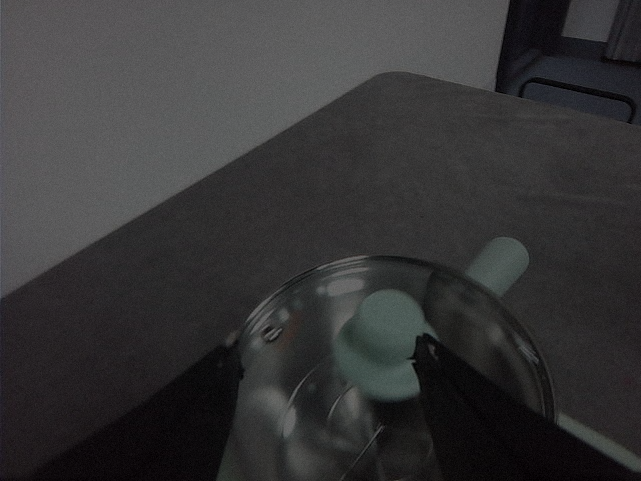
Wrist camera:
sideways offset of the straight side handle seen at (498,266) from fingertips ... 115mm right
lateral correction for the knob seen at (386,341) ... right
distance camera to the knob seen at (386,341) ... 194mm
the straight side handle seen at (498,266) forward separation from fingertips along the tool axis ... 181mm
